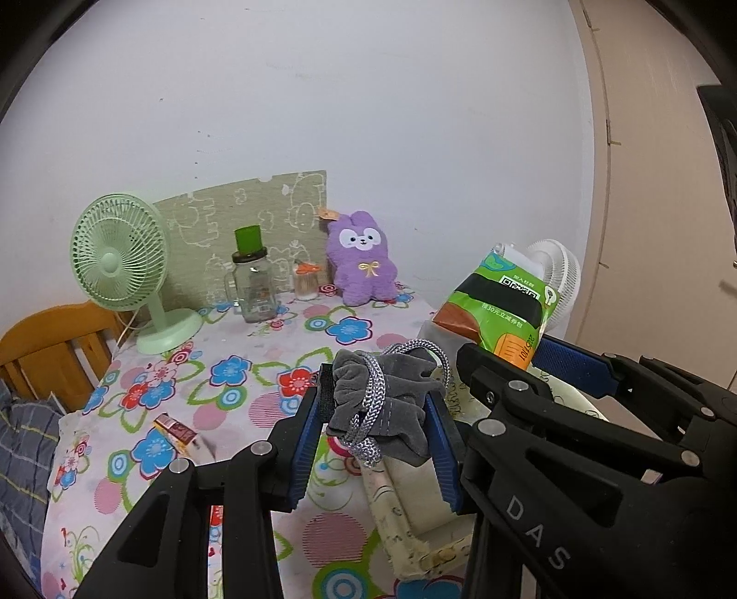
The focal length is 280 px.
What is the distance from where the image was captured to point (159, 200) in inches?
18.40

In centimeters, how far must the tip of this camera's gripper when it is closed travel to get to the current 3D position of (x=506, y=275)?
9.5

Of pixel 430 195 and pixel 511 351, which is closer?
pixel 511 351

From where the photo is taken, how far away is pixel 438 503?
20.4 cm

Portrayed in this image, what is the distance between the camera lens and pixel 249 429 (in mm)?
305

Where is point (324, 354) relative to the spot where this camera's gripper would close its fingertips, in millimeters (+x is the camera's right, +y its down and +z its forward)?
(-74, 16, 309)

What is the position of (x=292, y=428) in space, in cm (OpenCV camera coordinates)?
(-2.5, 3.4, 8.4)

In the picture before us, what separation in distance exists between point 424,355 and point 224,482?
3.83 inches

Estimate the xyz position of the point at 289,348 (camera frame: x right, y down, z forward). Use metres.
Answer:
(-0.136, 0.044, 0.457)

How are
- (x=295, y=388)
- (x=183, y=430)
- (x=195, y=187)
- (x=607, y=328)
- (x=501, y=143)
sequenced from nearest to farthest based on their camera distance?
(x=183, y=430) < (x=295, y=388) < (x=195, y=187) < (x=501, y=143) < (x=607, y=328)

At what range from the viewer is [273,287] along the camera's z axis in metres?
0.542

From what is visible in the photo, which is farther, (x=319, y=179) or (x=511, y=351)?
(x=319, y=179)

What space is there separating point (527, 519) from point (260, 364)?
0.433 metres

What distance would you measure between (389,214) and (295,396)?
0.505 meters

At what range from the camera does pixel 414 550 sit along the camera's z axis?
11.3 cm

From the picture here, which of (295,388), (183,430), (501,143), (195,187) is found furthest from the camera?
(501,143)

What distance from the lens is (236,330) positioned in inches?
20.26

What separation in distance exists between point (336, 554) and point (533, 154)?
106.6cm

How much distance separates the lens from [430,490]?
0.700ft

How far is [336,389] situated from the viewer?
0.343ft

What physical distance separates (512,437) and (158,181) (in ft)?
2.399

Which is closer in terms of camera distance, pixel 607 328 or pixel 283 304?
pixel 283 304

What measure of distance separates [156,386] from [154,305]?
197 mm

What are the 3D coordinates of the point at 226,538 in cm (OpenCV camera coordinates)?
(-3.0, 4.5, 4.0)

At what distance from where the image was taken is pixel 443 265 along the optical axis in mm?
790

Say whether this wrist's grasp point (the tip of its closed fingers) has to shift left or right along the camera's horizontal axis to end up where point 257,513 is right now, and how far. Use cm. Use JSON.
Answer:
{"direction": "left", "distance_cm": 2.5}

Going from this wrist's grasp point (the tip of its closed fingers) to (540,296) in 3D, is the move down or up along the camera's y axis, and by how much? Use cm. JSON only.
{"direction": "up", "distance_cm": 4.9}
